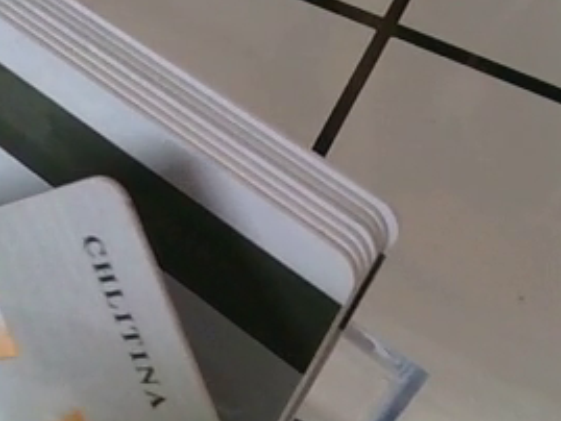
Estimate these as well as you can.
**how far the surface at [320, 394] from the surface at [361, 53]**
~87 millimetres

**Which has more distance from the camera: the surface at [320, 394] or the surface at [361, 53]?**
The surface at [361, 53]

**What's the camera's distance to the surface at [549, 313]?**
~190 millimetres

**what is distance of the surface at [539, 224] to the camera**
~197 millimetres

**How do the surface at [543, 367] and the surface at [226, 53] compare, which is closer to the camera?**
The surface at [543, 367]

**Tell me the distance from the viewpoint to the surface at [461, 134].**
~206 millimetres

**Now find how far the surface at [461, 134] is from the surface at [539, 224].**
~28 millimetres

